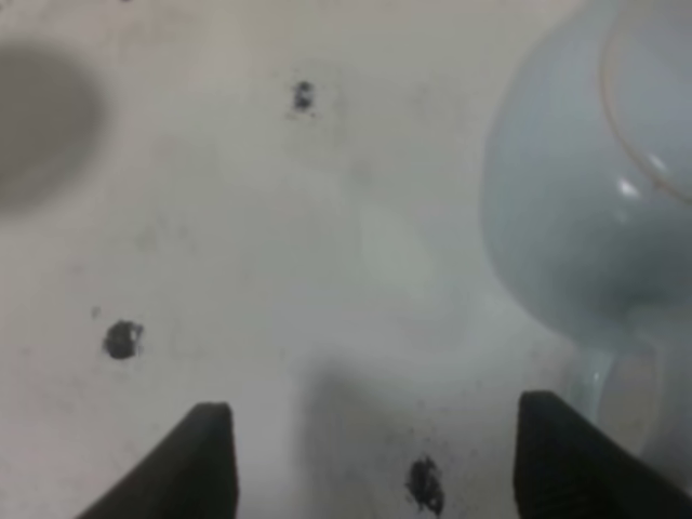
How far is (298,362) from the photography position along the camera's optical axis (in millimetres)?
169

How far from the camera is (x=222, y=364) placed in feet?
0.551

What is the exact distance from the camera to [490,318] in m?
0.174

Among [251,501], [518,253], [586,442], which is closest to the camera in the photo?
[586,442]

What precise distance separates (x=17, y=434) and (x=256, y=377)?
0.058 metres

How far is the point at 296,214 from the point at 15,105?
8.9 cm

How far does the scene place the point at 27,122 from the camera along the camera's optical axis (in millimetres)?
191

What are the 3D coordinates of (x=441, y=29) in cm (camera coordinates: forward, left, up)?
(20.7, -2.9, 7.2)

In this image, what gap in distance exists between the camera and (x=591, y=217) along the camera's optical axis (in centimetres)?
18.5

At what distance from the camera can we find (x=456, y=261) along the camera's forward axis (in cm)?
18.0

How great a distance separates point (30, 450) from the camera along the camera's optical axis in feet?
0.523

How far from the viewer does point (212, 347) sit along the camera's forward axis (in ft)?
0.556

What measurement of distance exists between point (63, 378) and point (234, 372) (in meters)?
0.042

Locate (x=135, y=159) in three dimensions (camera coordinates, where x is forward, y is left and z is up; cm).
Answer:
(18.8, 6.0, 2.9)

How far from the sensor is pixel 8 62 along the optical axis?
0.198m

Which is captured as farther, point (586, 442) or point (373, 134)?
point (373, 134)

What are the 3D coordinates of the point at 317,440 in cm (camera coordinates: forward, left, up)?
(16.2, 0.8, -4.4)

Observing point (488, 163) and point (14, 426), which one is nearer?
point (14, 426)

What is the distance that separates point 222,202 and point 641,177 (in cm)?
11.9

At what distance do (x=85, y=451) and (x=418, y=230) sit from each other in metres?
0.101

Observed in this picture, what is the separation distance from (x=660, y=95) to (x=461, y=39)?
6.2 centimetres

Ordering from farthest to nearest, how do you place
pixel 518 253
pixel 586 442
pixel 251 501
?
1. pixel 518 253
2. pixel 251 501
3. pixel 586 442
